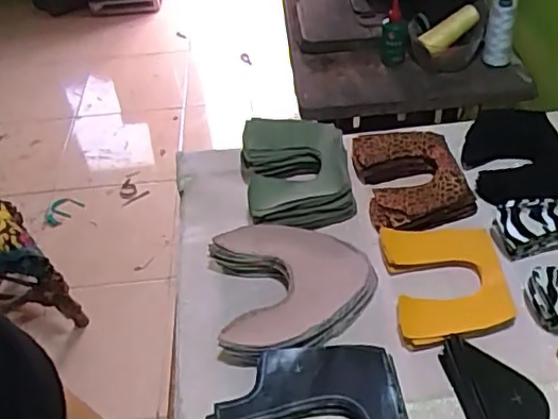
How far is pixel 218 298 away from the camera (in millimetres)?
743

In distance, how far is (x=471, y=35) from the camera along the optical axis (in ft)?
3.40

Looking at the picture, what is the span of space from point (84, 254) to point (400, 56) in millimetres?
1212

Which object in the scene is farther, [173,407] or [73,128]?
[73,128]

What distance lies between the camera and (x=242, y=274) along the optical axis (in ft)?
2.51

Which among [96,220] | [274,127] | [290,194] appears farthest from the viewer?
[96,220]

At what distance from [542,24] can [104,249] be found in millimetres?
1344

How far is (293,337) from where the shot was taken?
0.64 metres

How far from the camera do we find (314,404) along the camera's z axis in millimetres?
614

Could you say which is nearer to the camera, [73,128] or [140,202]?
[140,202]

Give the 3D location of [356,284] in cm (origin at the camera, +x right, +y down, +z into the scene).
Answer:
(8.3, 8.0, 66.7)

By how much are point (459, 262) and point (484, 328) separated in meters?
0.10

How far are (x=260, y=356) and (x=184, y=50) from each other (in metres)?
2.39

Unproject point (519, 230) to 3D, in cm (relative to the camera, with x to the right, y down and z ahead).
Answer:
(28.2, 2.4, 72.6)

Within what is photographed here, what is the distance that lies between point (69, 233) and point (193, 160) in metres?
1.18

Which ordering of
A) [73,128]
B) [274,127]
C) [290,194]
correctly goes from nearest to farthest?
[290,194] < [274,127] < [73,128]

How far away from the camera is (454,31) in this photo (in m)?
1.02

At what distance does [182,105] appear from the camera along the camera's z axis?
246.6 centimetres

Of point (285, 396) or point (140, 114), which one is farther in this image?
point (140, 114)

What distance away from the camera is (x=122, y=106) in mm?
2677

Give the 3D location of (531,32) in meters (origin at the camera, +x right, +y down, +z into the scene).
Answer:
(0.465, -0.325, 1.118)

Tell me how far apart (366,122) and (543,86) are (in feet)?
1.05

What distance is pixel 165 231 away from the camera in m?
1.88
